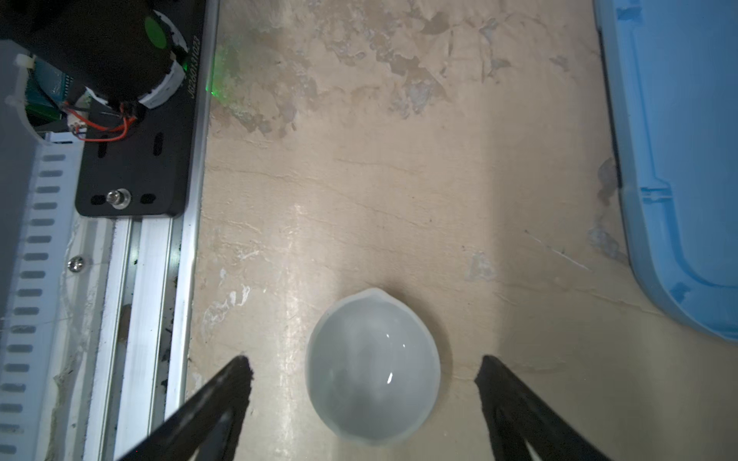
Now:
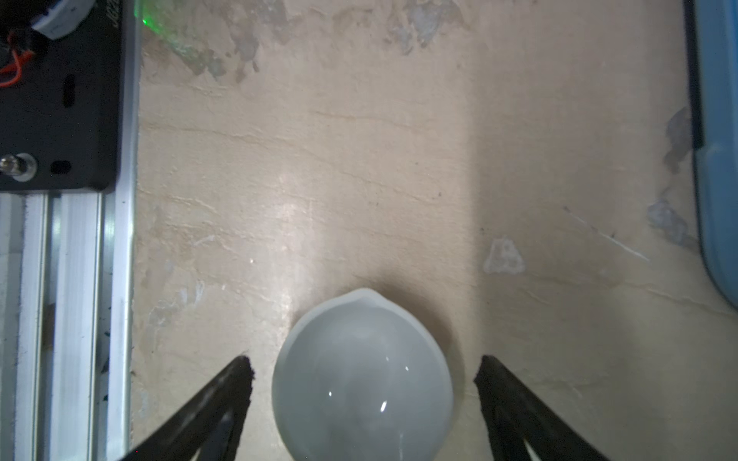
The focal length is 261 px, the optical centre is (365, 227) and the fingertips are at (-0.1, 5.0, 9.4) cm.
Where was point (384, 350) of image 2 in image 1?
[389, 336]
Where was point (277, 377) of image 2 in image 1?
[307, 356]
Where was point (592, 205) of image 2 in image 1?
[546, 229]
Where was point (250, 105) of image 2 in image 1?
[289, 154]
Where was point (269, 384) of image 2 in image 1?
[299, 367]
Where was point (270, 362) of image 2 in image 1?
[299, 350]
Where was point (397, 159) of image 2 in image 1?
[398, 194]
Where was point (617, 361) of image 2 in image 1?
[570, 351]
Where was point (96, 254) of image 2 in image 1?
[165, 265]
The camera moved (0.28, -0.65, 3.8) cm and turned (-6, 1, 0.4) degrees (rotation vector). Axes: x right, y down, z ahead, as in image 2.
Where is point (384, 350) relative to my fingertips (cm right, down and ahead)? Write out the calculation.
Same point in image 1: (389, 336)
Lens distortion: small
With the camera's turn undone = (389, 336) rotated by (6, -1, -0.4) degrees = (384, 305)
Shift in y = 305 - 350 = -45 px
Pixels from centre = 305 - 227 = 78 px
Depth = (focal length × move down - pixels from centre × move ahead) / shift = (261 × (-0.65) - 78 × 3.8) / (-45) = (-169.65 - 296.4) / (-45) = -466.05 / (-45) = 10.4 cm
Right of the camera ≈ 0.8 cm
Down from the camera ≈ 4.6 cm
Offset = (right, down, depth) - fingertips = (0.8, 4.6, 10.4) - (-0.1, 5.0, 9.4) = (0.9, -0.4, 1.0) cm
Would the fingertips close on that exact spot? maybe
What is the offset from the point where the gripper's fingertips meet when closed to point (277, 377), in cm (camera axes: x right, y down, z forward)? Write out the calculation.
Same point in image 1: (307, 356)
Lens distortion: small
With the camera's turn undone = (307, 356) rotated by (6, -1, -0.4) degrees = (306, 324)
Shift in y = 324 - 377 = -53 px
Pixels from centre = 324 - 227 = 97 px
Depth = (focal length × move down - pixels from centre × move ahead) / shift = (261 × (-0.65) - 97 × 3.8) / (-53) = (-169.65 - 368.6) / (-53) = -538.25 / (-53) = 10.2 cm
Right of the camera ≈ -3.4 cm
Down from the camera ≈ 5.5 cm
Offset = (right, down, depth) - fingertips = (-3.4, 5.5, 10.2) - (-0.1, 5.0, 9.4) = (-3.3, 0.5, 0.8) cm
Would the fingertips close on that exact spot? maybe
